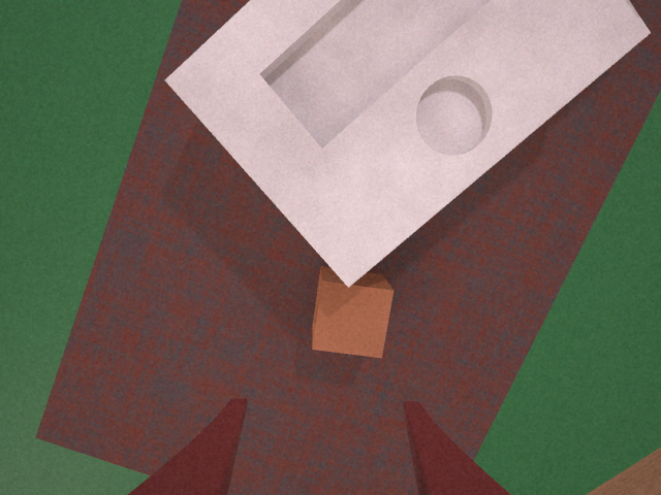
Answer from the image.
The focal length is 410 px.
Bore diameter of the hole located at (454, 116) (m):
0.034
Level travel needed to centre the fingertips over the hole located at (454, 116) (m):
0.118
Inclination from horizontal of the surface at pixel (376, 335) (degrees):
0
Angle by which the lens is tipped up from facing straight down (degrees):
9
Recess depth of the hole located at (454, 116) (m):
0.007
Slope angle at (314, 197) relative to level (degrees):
0
